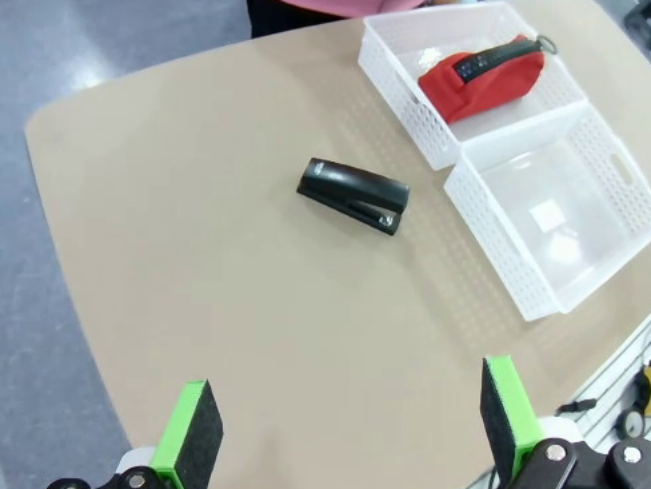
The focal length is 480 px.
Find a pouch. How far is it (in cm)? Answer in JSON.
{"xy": [482, 75], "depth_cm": 53.7}
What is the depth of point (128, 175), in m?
0.508
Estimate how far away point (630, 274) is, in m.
0.584
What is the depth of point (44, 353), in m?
1.259
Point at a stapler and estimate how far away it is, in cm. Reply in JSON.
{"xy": [354, 194], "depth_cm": 49.8}
